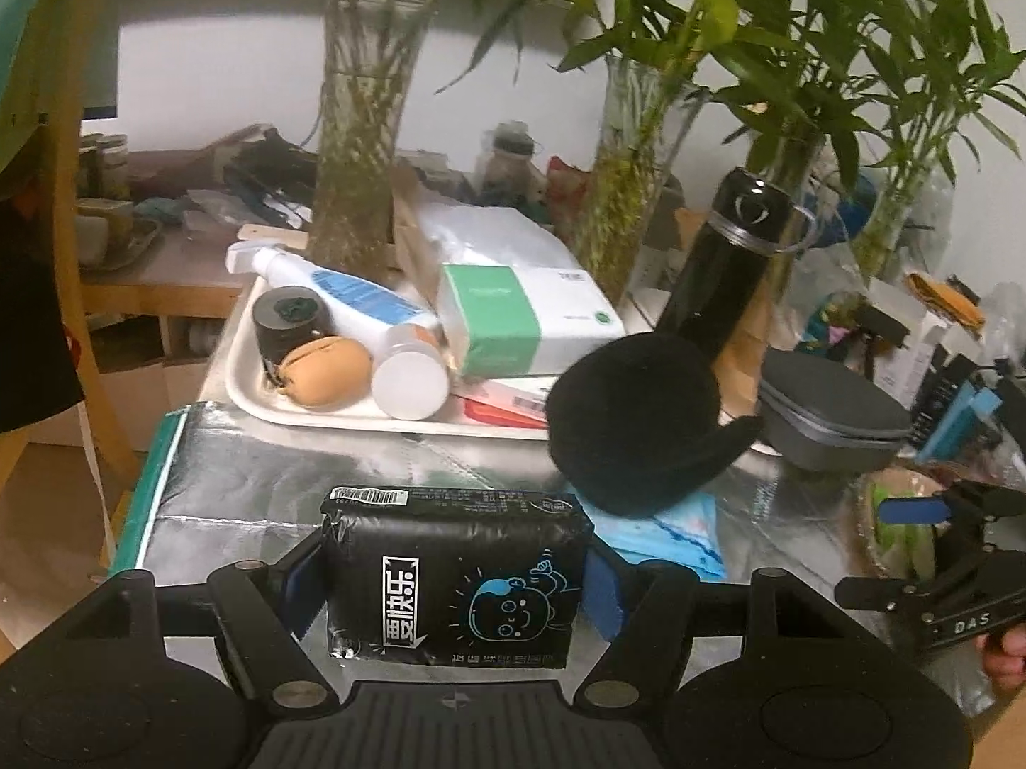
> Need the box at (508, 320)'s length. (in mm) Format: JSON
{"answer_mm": 144}
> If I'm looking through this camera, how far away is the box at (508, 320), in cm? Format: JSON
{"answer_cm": 37.8}
